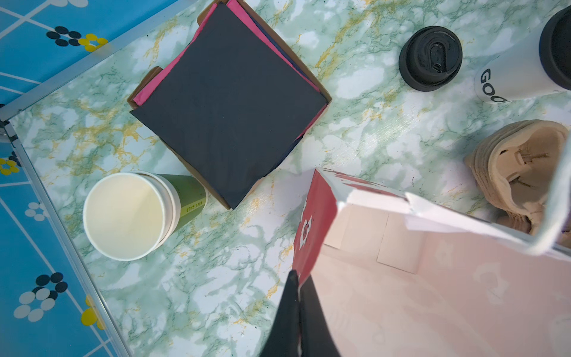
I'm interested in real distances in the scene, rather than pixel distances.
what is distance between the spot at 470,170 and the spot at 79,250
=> About 67.3 centimetres
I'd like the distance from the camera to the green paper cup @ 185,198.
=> About 26.0 centimetres
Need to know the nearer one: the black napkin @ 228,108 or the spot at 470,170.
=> The black napkin @ 228,108
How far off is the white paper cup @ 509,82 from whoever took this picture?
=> About 27.0 centimetres
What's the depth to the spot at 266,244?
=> About 33.8 centimetres
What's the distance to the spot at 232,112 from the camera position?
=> About 28.6 centimetres
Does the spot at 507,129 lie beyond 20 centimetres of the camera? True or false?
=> True
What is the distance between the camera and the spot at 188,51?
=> About 28.5 centimetres
